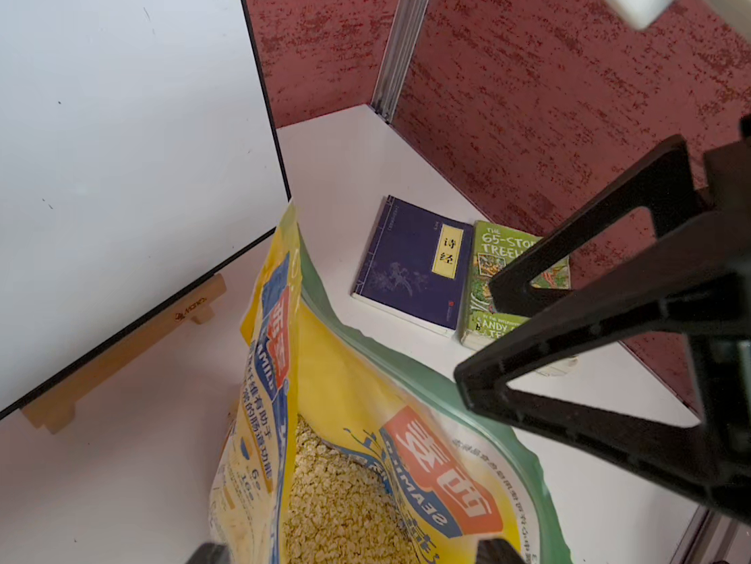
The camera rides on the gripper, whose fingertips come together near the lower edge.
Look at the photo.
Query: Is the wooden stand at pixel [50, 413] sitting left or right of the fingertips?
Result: left
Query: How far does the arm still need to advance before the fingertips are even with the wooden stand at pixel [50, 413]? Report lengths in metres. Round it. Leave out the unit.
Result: 0.22
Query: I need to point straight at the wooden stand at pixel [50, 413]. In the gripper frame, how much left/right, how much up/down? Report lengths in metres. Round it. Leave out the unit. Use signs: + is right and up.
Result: -0.24, -0.14
